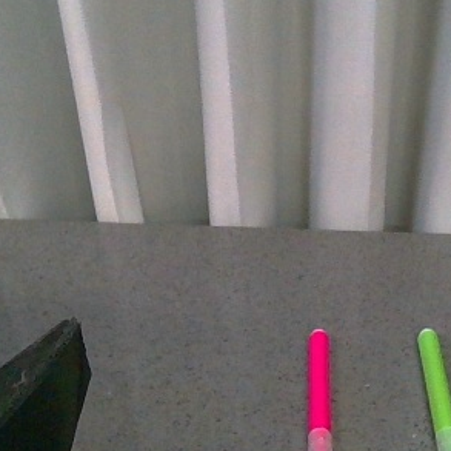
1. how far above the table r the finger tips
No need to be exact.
Around 276mm
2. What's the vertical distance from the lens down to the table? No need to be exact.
Around 344mm
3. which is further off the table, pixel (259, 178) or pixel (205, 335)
Pixel (259, 178)
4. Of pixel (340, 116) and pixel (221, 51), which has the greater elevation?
Pixel (221, 51)
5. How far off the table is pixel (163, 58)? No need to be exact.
Around 175mm
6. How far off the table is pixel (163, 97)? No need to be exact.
Around 135mm
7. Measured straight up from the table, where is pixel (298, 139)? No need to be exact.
Around 85mm
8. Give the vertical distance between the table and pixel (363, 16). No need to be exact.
Around 225mm
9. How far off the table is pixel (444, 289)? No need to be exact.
Around 0mm
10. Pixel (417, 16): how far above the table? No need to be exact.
Around 215mm
